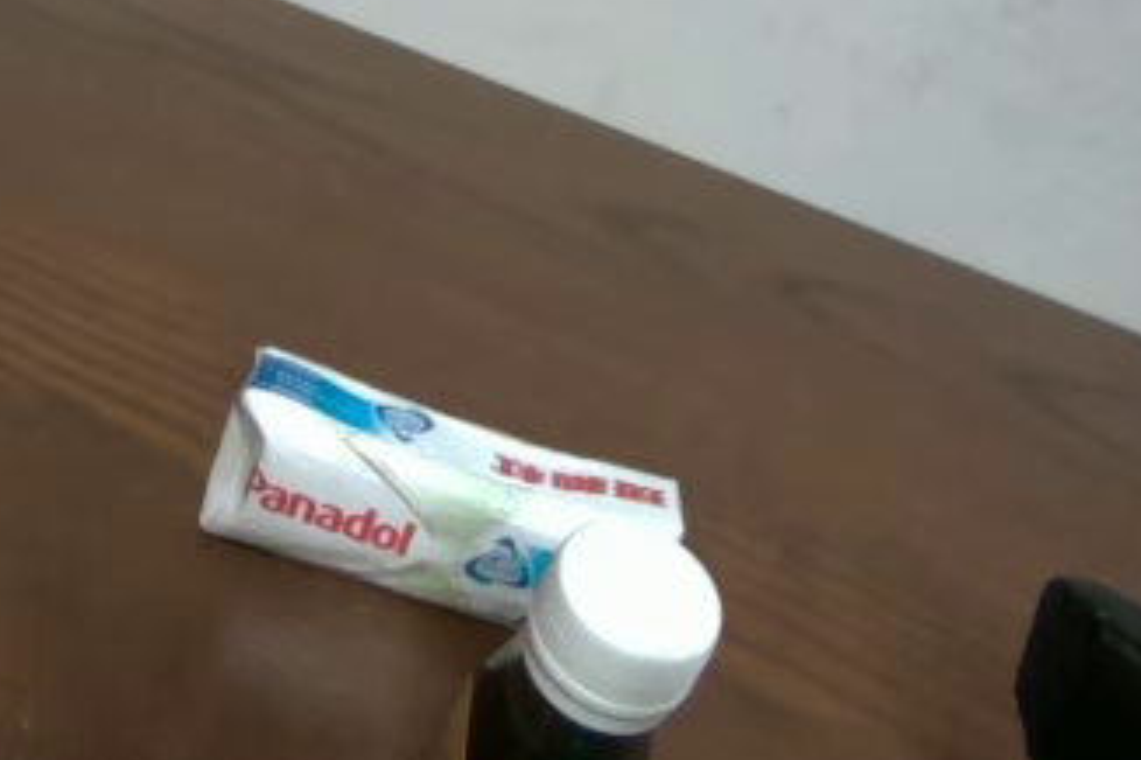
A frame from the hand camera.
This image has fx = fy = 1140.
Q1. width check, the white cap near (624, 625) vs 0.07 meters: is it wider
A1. No

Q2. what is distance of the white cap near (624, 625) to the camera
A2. About 0.183 meters

